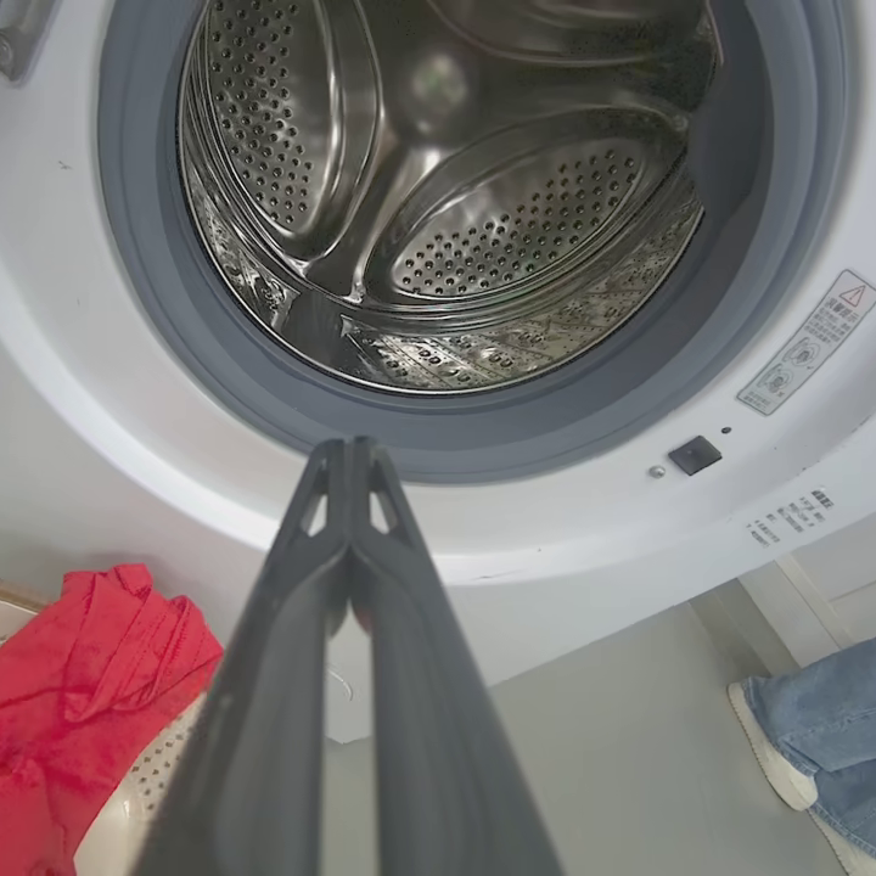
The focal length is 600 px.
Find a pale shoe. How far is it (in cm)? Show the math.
Position in the image: (792, 782)
Endpoints: (730, 701), (810, 807)
Size in the image = sqrt((810 - 730)**2 + (807 - 701)**2) = 133 px
Physical size ~ 29.6 cm
Depth = focal length * physical size / size in the image = 600 * 29.6 / 133 = 133.5 cm
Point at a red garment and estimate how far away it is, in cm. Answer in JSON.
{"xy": [18, 756], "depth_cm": 37.6}
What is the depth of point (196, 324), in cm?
34.3
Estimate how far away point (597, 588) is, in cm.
40.7
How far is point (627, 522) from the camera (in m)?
0.391
